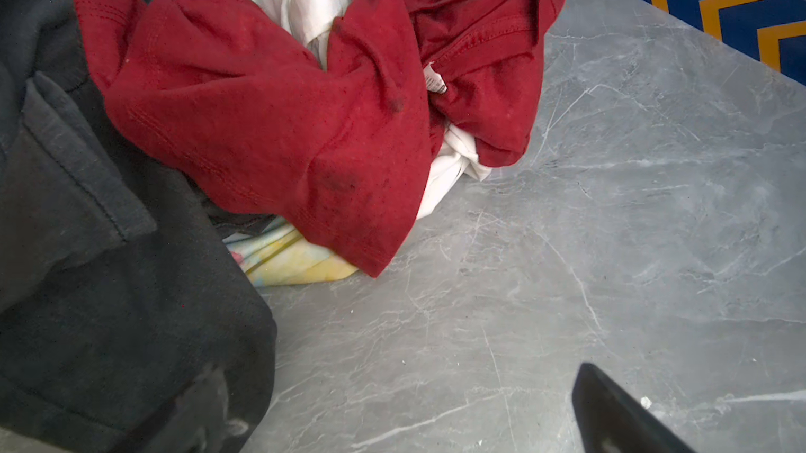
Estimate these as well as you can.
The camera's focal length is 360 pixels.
[INFO] move to the cloth near (334, 144) in tool frame: left 3.8 centimetres, up 1.3 centimetres, forward 13.3 centimetres
